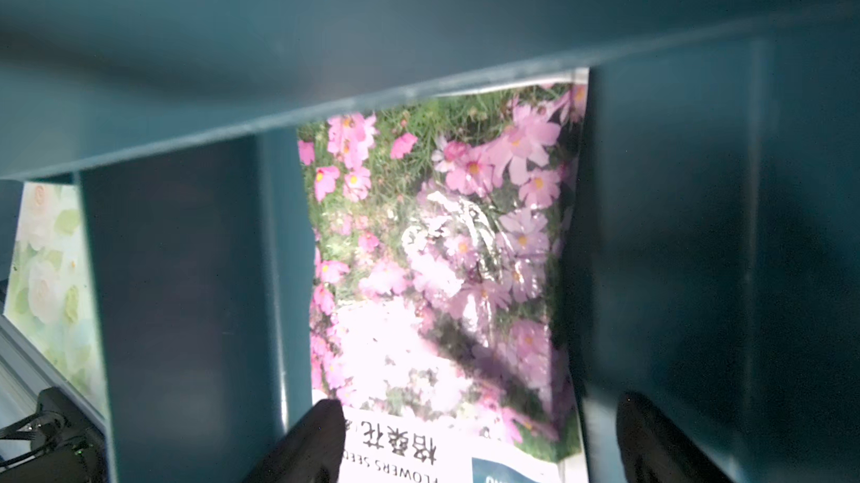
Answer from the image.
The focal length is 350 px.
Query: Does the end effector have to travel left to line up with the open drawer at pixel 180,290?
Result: yes
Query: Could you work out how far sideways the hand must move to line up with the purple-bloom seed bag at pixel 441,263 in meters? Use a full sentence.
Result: To line the gripper up with the purple-bloom seed bag at pixel 441,263, it needs to move 0.010 meters to the left.
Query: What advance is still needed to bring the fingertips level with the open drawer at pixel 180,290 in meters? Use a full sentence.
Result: Looking down the gripper's axis, the fingertips are behind the open drawer at pixel 180,290 by 0.033 meters.
